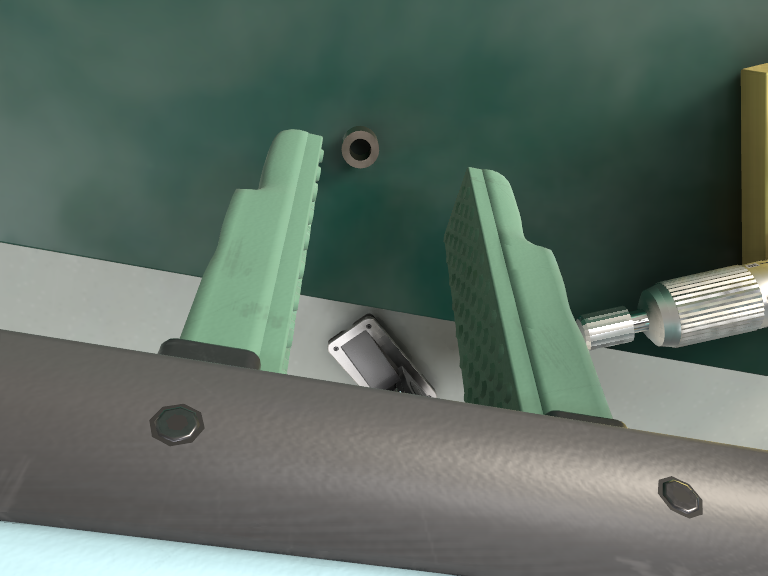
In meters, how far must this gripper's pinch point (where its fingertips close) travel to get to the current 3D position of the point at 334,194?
0.04

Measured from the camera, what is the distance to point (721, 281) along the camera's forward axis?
173mm

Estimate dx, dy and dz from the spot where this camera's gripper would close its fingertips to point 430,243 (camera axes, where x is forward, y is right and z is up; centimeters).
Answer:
(4.2, 1.3, -1.0)

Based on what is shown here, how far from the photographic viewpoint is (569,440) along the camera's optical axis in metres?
0.07

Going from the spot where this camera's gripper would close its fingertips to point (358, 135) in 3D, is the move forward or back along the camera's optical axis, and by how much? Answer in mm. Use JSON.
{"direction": "forward", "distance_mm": 20}

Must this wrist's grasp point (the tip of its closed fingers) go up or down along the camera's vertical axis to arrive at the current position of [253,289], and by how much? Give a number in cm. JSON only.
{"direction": "down", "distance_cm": 2.4}

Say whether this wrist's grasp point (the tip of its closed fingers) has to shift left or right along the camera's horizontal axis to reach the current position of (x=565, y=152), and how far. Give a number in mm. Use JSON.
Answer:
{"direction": "right", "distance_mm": 51}

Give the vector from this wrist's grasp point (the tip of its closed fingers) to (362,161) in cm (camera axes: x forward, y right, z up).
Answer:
(2.3, -0.6, 1.1)

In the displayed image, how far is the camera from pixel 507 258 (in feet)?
0.39

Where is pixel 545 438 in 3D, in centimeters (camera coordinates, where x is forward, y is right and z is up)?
(6.8, 1.7, -1.6)

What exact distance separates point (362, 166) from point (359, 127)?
11 mm

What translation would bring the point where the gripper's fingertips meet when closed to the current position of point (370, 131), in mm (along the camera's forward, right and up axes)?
(24, -4, 19)

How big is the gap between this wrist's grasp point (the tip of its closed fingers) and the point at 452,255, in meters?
0.02

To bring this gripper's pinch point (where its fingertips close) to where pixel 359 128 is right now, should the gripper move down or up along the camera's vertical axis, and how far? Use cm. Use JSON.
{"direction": "up", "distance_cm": 2.0}

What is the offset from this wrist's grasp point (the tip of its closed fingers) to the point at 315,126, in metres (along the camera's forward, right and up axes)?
(0.027, -0.019, 0.021)

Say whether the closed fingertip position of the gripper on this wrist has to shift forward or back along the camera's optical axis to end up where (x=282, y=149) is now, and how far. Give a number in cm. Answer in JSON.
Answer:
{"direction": "back", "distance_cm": 1.9}

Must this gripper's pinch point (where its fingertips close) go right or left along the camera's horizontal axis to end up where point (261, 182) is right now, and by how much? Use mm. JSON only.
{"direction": "left", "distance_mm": 24}

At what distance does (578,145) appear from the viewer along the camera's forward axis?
7.22 inches
